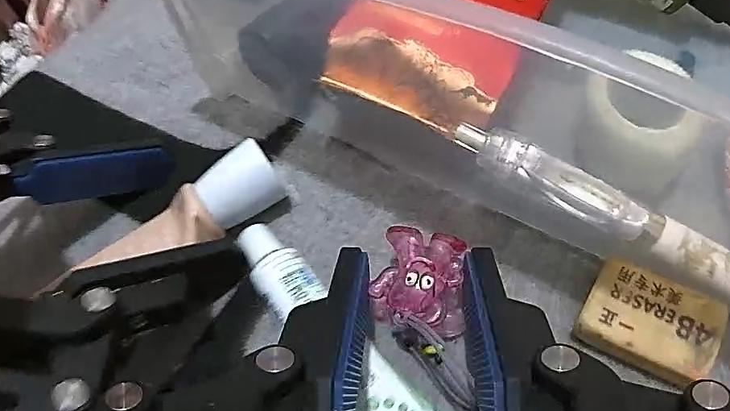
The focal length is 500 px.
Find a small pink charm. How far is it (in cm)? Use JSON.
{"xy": [421, 282], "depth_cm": 11.9}
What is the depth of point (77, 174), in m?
0.14
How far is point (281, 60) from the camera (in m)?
0.14
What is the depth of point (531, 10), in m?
0.16
